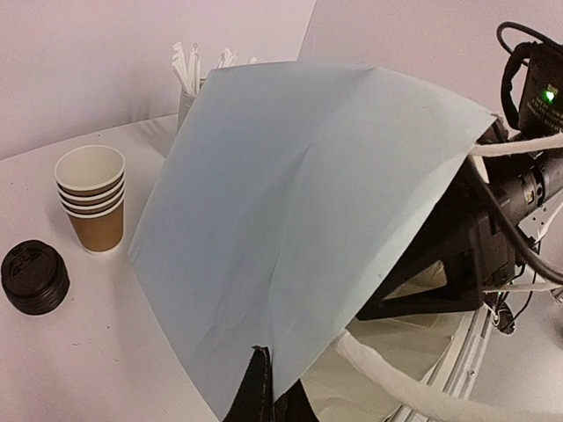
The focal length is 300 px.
* **3D distance between point (x=347, y=409) and point (x=153, y=47):** 73.1 cm
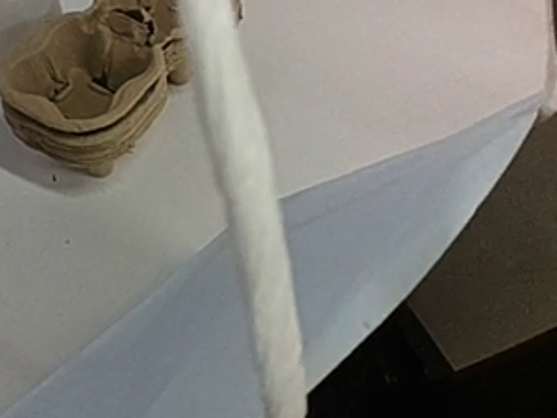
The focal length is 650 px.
* **3D distance between point (x=485, y=365) and point (x=537, y=417):** 2.4 cm
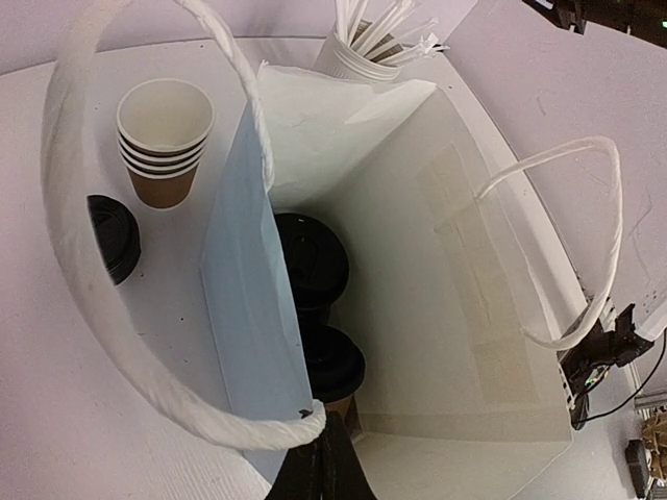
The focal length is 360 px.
* **3D distance between point (x=206, y=150) and point (x=439, y=360):** 35.8 cm
